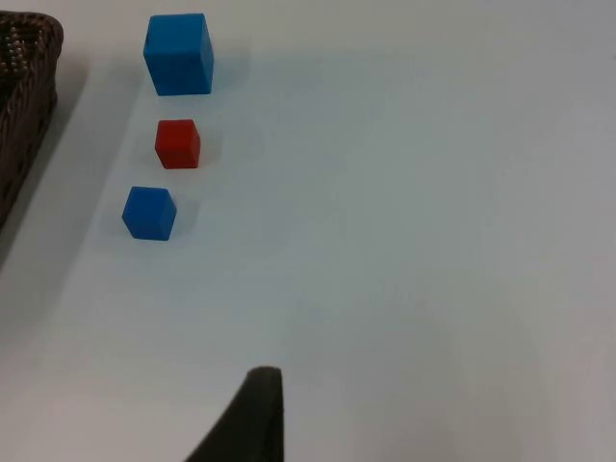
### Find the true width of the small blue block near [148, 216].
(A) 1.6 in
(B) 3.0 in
A

